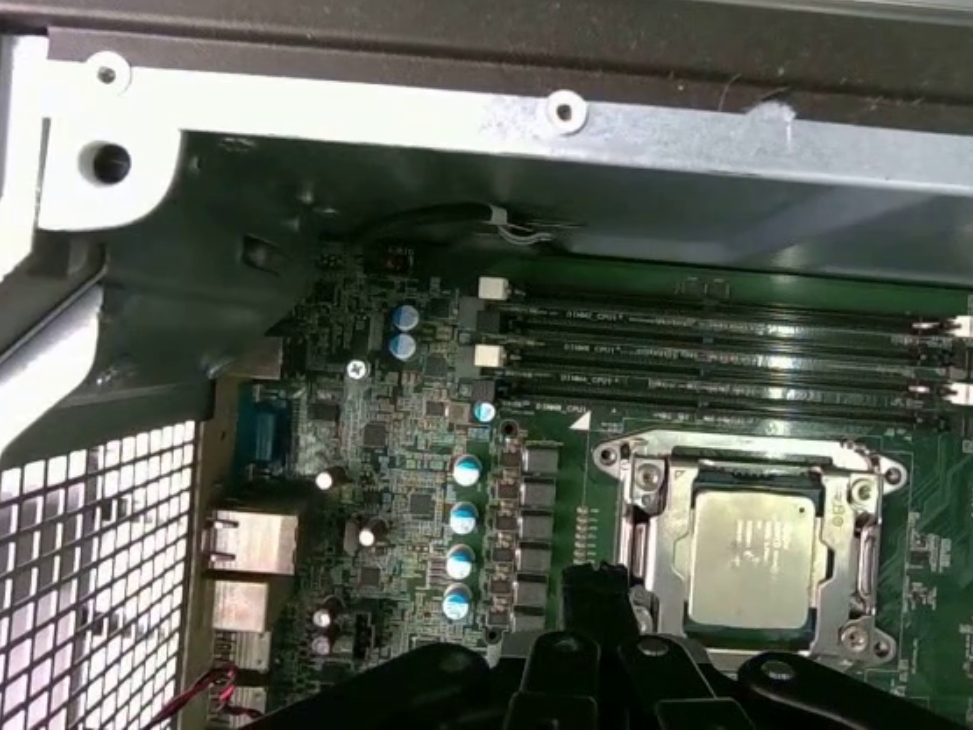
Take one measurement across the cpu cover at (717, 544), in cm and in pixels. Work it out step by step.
Actual size ≈ 8.4 cm
Edge pixels: (615, 537), (879, 557)
Size in the image = √((879 - 615)² + (557 - 537)²) = 265 px
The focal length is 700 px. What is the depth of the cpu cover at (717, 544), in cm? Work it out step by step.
Depth = focal length × actual size / size in the image = 700 × 8.4 / 265 = 22.2 cm
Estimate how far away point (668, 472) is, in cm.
21.6
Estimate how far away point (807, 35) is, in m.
0.075
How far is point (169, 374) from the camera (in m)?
0.138
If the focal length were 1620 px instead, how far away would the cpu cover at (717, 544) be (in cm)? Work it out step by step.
Depth = focal length × actual size / size in the image = 1620 × 8.4 / 265 = 51.4 cm
